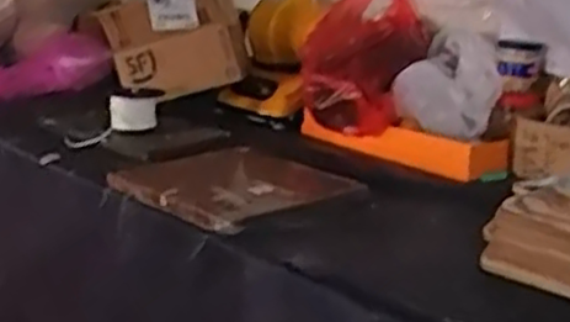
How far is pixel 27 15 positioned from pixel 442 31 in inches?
34.96

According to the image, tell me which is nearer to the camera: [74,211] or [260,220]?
[260,220]

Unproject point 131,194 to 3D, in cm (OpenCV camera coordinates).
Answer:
(-19.9, 4.3, 119.2)

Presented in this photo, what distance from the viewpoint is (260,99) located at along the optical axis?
1.623 m

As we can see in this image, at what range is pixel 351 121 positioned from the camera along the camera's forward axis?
1.399 m

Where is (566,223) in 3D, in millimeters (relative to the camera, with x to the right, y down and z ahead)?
(280, 62, 910)

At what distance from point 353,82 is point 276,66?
307mm

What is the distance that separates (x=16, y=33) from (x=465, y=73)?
937mm

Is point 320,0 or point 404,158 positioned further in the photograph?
point 320,0

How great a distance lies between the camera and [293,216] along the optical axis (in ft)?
3.459

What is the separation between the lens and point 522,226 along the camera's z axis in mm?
962

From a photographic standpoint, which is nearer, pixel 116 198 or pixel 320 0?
pixel 116 198

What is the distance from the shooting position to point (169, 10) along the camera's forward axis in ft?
4.962

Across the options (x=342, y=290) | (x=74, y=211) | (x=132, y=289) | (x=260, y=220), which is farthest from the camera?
(x=74, y=211)

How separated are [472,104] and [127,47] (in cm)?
57.4

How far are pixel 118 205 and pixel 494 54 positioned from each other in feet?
2.052

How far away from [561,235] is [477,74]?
0.540m

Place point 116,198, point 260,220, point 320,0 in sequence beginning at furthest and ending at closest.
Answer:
point 320,0, point 116,198, point 260,220

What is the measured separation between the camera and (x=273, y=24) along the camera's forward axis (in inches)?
66.55

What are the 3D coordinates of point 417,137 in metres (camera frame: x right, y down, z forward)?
(0.201, -0.035, 1.392)

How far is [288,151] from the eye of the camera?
1.543 metres

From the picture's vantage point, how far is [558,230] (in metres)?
0.918

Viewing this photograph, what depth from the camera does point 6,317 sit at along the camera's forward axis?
164.1 centimetres
